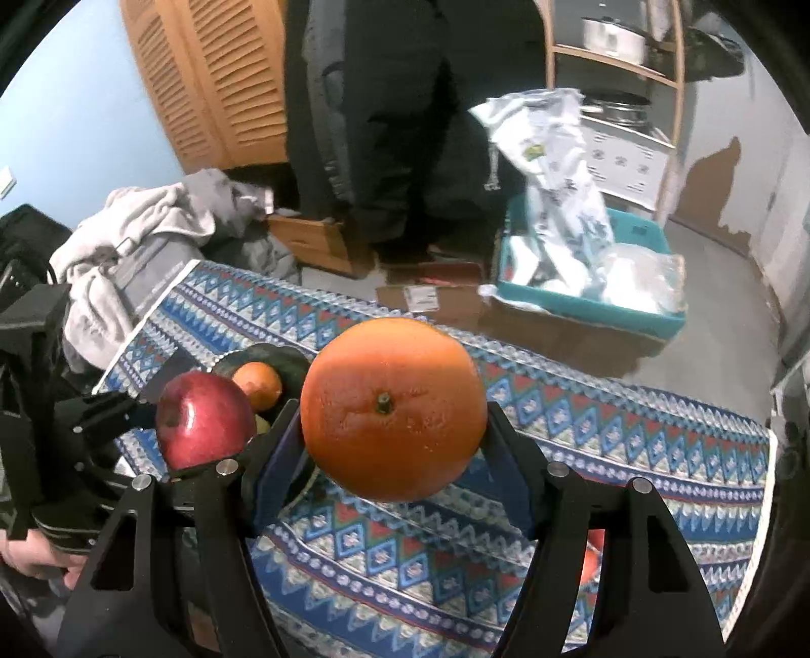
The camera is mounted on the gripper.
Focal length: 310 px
| the large round orange at [392, 398] width (real) (metres) | 0.061 |
| the large round orange at [392, 398] depth value (metres) | 0.088 |
